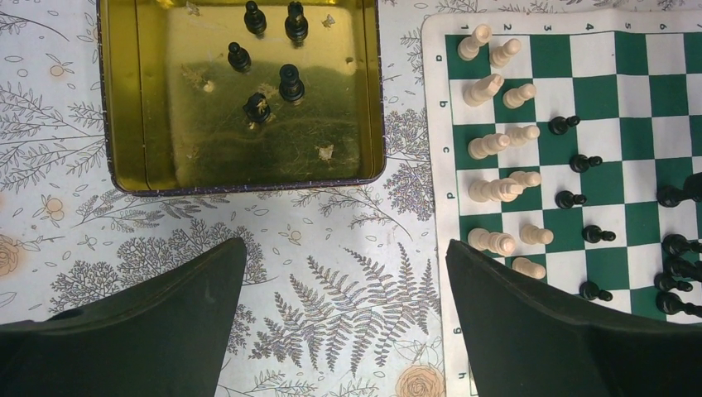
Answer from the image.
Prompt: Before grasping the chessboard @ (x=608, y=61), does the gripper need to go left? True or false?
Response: False.

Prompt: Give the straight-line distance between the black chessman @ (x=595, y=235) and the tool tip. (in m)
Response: 0.249

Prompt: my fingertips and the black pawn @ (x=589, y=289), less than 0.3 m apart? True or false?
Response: True.

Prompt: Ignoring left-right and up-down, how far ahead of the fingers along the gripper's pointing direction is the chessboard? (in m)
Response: 0.207

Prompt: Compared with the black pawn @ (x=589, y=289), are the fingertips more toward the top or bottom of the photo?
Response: Top.

